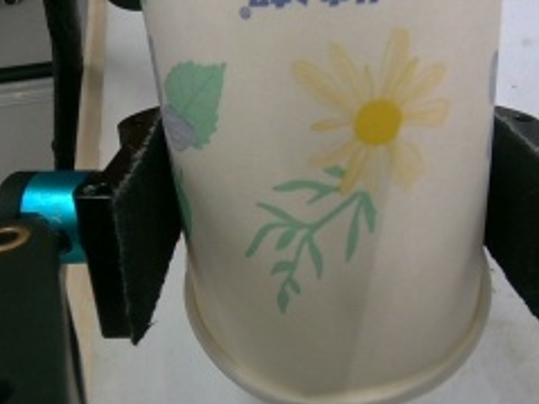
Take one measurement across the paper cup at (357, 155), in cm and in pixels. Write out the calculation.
Physical span ≈ 5.6 cm
Edge pixels: (172, 155), (488, 155)
Span in the image = 488 - 172 = 316 px
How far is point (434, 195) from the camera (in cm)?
8.1
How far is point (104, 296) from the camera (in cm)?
7.9
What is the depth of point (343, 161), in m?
0.075
